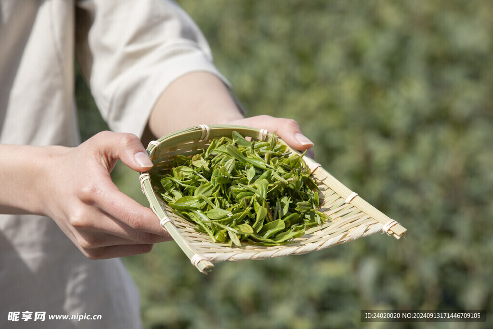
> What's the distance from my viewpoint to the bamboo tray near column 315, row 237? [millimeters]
I'd estimate 568 millimeters.
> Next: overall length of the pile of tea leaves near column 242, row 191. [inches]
Looks like 6.0 inches.
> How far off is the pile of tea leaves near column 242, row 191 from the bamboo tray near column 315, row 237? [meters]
They're about 0.077 meters apart.
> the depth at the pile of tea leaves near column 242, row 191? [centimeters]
Approximately 59.4 centimeters.
